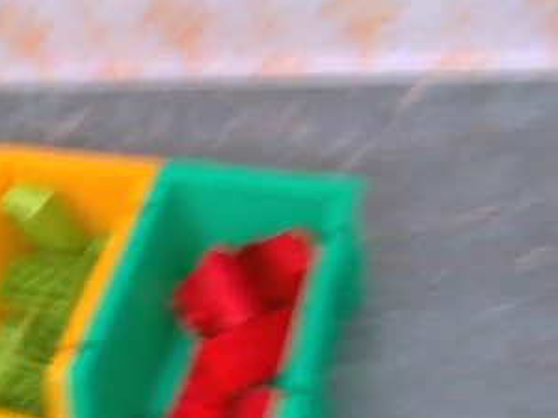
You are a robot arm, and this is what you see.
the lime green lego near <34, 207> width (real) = 3.2 centimeters.
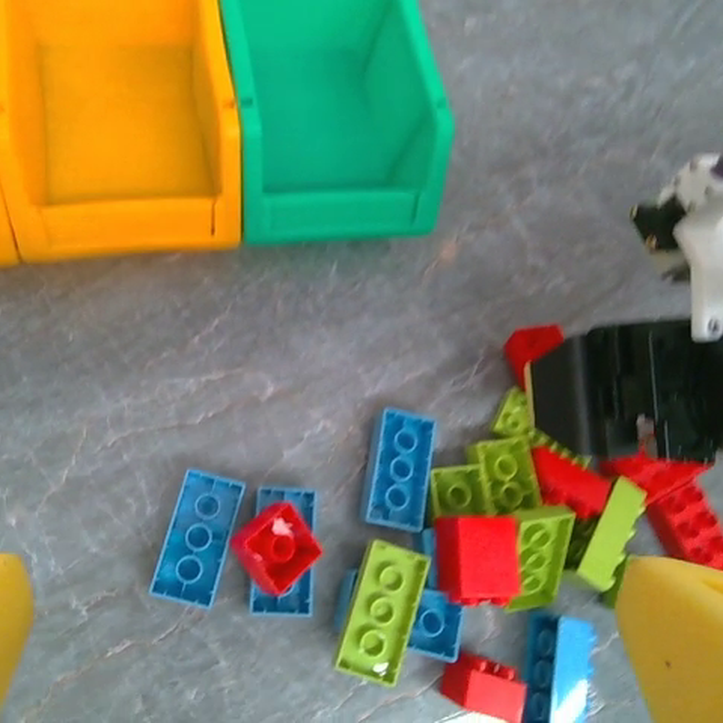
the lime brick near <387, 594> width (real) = 3.5 centimeters.
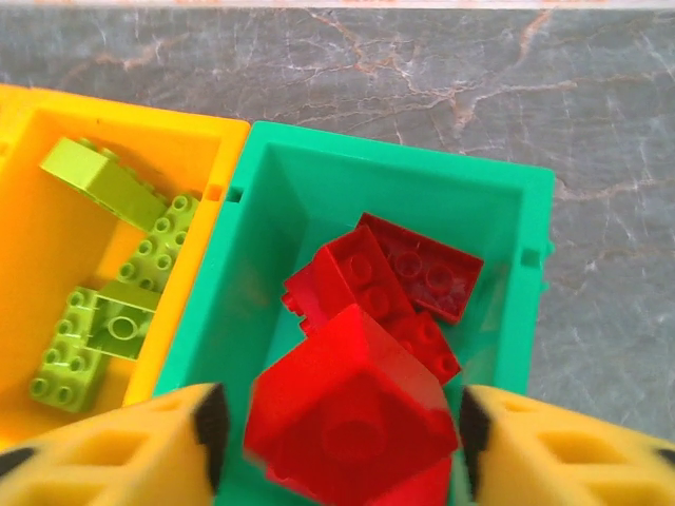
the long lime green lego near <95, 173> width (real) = 2.2 centimeters.
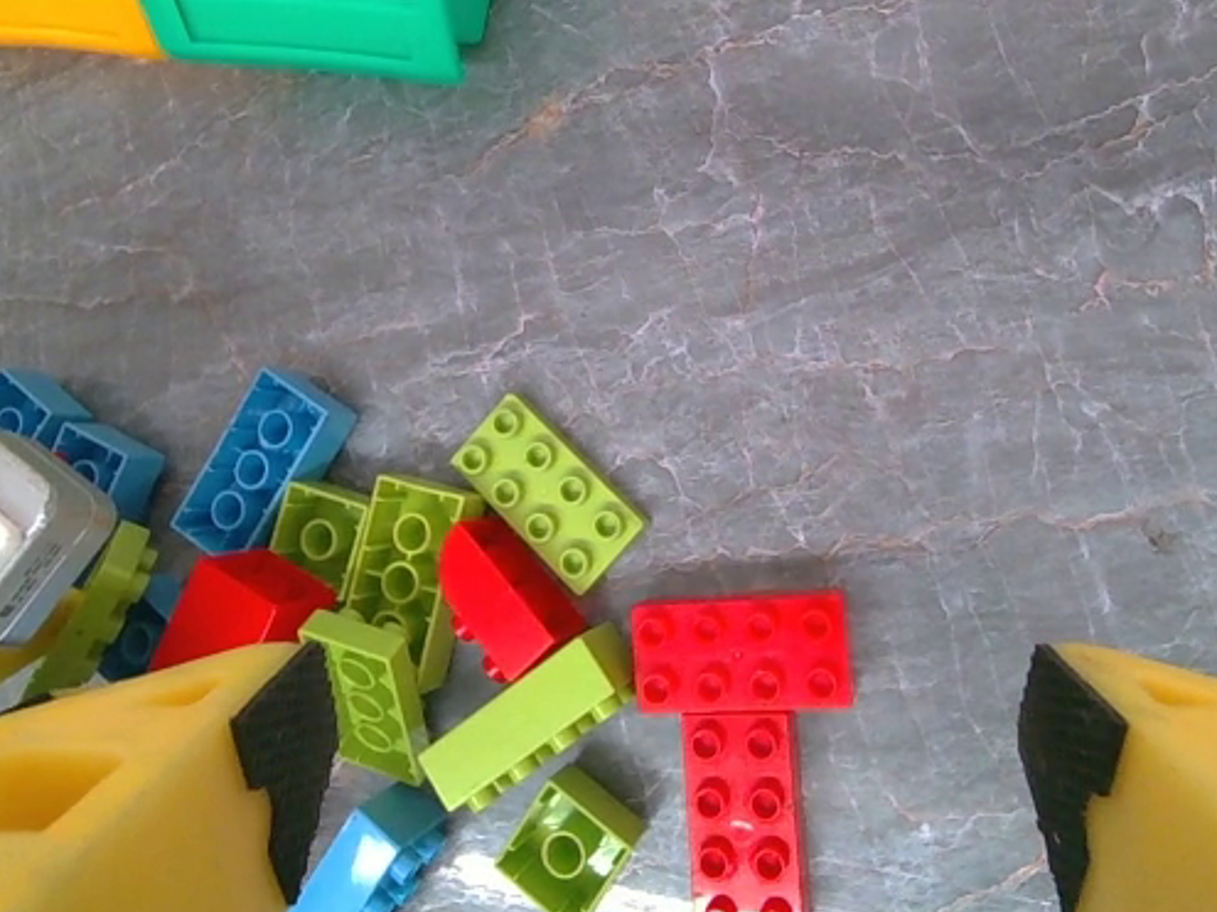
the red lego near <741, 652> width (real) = 3.1 centimeters.
